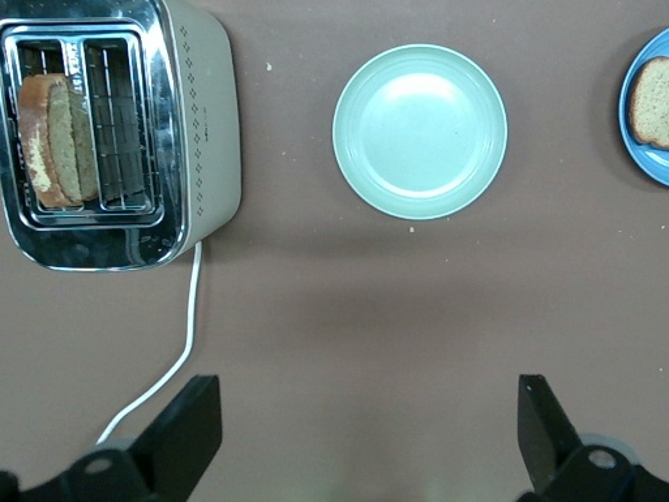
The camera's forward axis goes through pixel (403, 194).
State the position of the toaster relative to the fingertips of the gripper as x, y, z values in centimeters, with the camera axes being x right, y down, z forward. (-19.5, -17.1, 23.5)
